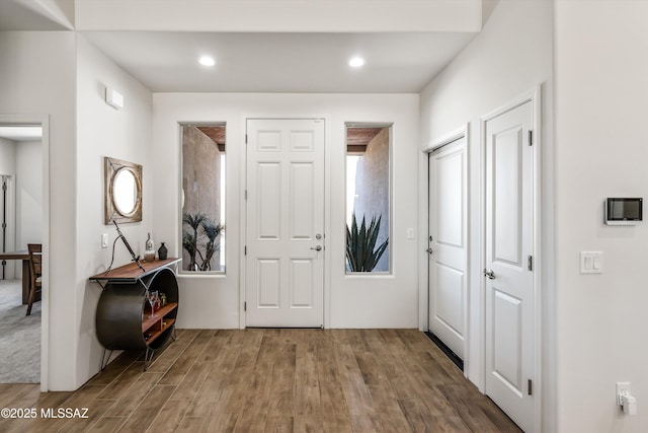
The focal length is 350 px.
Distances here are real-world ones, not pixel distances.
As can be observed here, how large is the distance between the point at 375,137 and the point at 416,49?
1.29m

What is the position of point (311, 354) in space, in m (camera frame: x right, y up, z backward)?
(-0.11, -1.25, -3.14)

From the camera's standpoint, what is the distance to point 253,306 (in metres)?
3.79

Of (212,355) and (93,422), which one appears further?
(212,355)

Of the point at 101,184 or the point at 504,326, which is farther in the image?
the point at 101,184

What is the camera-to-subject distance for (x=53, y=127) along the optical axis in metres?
2.53

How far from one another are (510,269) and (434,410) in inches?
41.2

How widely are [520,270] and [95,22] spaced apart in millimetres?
3337

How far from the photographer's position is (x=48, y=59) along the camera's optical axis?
2.54 metres

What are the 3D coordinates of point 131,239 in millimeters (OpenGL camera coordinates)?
(-1841, -222, -3305)

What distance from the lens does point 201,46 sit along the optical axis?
2711 mm

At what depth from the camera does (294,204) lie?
3816mm

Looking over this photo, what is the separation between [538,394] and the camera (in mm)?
1906

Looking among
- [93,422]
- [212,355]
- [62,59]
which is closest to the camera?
[93,422]

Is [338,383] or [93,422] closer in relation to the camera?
[93,422]

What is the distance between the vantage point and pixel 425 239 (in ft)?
12.3

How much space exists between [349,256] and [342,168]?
3.22 feet

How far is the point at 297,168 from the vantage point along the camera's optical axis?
3814 mm

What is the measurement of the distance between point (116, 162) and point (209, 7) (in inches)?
59.9

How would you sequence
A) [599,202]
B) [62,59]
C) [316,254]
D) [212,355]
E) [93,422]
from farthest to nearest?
1. [316,254]
2. [212,355]
3. [62,59]
4. [93,422]
5. [599,202]

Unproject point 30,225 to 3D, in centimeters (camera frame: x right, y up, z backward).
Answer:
(-531, -17, -628)

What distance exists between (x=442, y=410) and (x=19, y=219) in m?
7.53

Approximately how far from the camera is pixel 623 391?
1779mm
